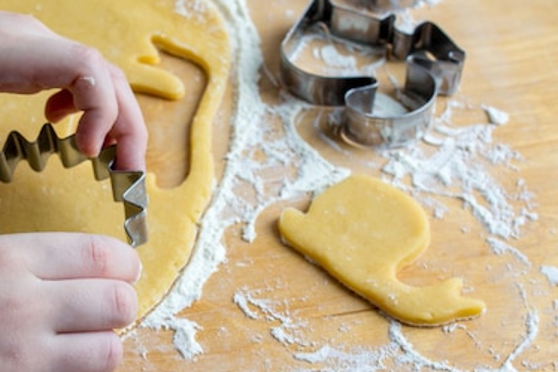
camera depth of the cut dough shape @ (375,248) - 50.1 cm
